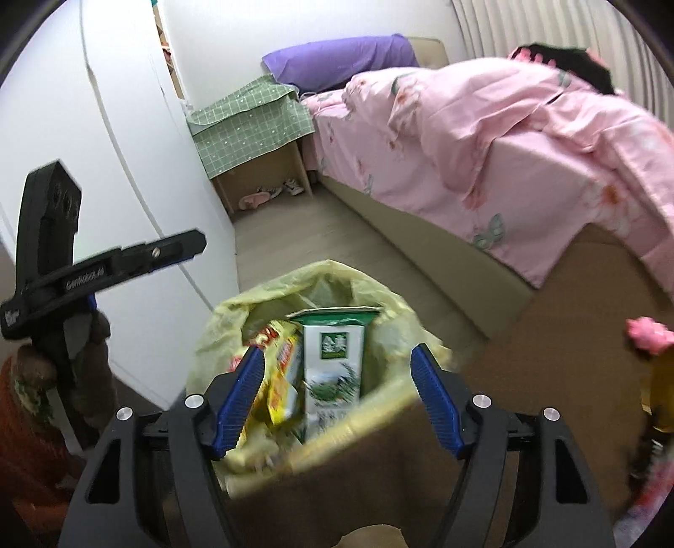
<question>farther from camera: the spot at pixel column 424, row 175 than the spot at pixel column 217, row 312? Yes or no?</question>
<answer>Yes</answer>
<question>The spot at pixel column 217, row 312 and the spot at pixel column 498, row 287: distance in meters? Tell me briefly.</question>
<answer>Around 0.563 m, point to point.</answer>
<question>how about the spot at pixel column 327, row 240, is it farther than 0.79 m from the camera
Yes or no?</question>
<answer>Yes</answer>
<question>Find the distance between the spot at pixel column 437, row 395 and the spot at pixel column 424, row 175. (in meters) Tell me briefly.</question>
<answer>Close to 0.644 m.</answer>
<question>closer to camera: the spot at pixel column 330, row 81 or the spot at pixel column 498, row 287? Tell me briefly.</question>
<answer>Should be the spot at pixel column 498, row 287.</answer>
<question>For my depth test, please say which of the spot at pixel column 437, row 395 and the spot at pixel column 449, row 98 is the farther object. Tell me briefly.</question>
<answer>The farther one is the spot at pixel column 449, row 98.</answer>
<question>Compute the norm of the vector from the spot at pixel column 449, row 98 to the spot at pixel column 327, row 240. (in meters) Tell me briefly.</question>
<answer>The distance is about 0.921 m.</answer>
